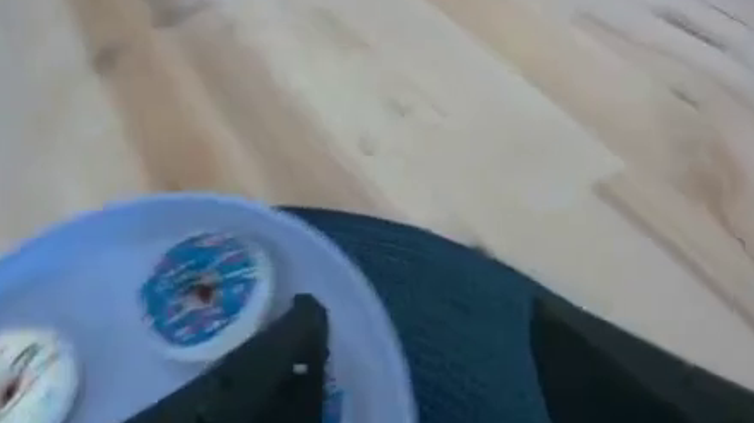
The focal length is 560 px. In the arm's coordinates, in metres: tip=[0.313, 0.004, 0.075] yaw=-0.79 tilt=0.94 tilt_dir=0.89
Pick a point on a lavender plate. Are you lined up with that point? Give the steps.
Lavender plate: at (62, 285)
Where the gripper would land if lowered straight down: (451, 419)
Offset right in the picture ≈ -0.150 m
Offset up in the picture ≈ 0.054 m
Picture right, in the arm's axes = (cos(yaw), sin(yaw)) = (cos(-0.79), sin(-0.79)) = (0.704, -0.710)
Picture up, in the arm's axes = (-sin(yaw), cos(yaw)) = (0.710, 0.704)
Move = offset right · picture right + offset up · picture up = -0.150 · (0.704, -0.710) + 0.054 · (0.710, 0.704) = (-0.067, 0.145) m
New position = tip + move = (0.313, 0.004) + (-0.067, 0.145) = (0.246, 0.149) m
Length of the move = √((-0.067)² + 0.145²) = 0.160 m
Lined up (within 0.02 m)? 0.160 ≥ 0.02, so no
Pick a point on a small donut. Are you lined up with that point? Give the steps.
Small donut: at (5, 396)
Where the gripper would land if lowered straight down: (451, 419)
Offset right in the picture ≈ -0.148 m
Offset up in the picture ≈ 0.007 m
Picture right, in the arm's axes = (cos(yaw), sin(yaw)) = (cos(-0.79), sin(-0.79)) = (0.704, -0.710)
Picture up, in the arm's axes = (-sin(yaw), cos(yaw)) = (0.710, 0.704)
Move = offset right · picture right + offset up · picture up = -0.148 · (0.704, -0.710) + 0.007 · (0.710, 0.704) = (-0.099, 0.110) m
New position = tip + move = (0.313, 0.004) + (-0.099, 0.110) = (0.214, 0.114) m
Length of the move = √((-0.099)² + 0.110²) = 0.148 m
Lined up (within 0.02 m)? 0.148 ≥ 0.02, so no
